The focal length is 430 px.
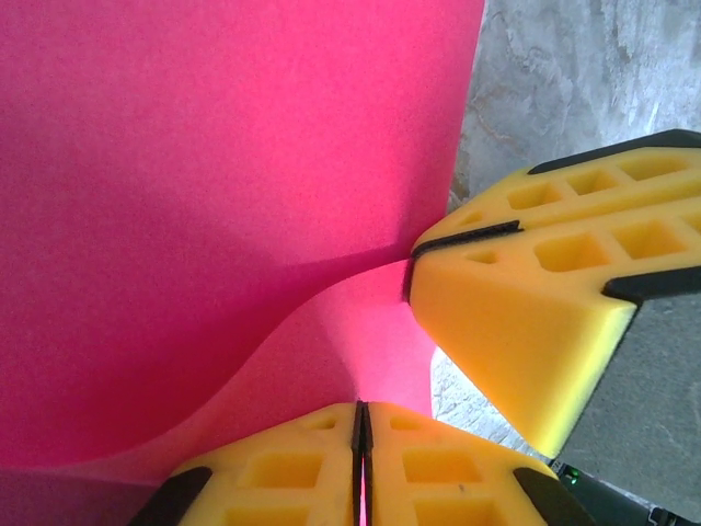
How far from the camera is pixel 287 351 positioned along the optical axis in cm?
7.4

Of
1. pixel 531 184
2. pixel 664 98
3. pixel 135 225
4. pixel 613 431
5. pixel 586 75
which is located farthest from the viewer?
pixel 664 98

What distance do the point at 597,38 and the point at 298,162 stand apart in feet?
0.420

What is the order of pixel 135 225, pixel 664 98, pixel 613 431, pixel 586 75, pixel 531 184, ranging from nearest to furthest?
pixel 135 225 < pixel 613 431 < pixel 531 184 < pixel 586 75 < pixel 664 98

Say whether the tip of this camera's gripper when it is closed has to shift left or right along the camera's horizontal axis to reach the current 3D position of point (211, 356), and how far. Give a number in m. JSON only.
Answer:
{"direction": "left", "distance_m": 0.022}

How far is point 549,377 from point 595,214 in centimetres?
3.4

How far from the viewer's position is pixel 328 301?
0.258 ft

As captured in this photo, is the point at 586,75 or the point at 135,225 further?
the point at 586,75

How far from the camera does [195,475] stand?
0.202 feet

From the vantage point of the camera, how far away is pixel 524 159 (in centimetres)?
12.3

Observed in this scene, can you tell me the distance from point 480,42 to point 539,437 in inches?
3.09

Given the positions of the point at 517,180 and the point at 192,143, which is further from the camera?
the point at 517,180

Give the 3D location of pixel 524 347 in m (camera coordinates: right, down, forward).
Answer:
(0.028, 0.014, 0.070)

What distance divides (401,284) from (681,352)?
0.165ft

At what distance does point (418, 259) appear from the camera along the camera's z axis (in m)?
0.087

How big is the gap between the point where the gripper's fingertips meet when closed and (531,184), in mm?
65

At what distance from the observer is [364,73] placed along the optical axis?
68mm

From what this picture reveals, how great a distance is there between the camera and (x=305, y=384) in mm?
80

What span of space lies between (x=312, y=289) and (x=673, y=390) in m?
0.059

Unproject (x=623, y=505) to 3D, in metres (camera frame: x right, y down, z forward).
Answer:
(0.196, 0.177, 0.311)

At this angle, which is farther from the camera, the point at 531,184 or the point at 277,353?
the point at 531,184

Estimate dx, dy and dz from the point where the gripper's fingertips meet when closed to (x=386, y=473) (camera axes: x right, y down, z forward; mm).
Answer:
(3, -5, -31)

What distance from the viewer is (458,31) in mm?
83

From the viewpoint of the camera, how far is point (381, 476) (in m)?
0.061

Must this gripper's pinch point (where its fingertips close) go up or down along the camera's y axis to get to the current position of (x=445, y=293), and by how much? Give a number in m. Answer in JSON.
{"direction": "up", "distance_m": 0.029}

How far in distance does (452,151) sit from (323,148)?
0.039 metres

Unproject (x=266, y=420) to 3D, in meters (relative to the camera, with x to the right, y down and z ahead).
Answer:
(-0.016, 0.028, 0.076)
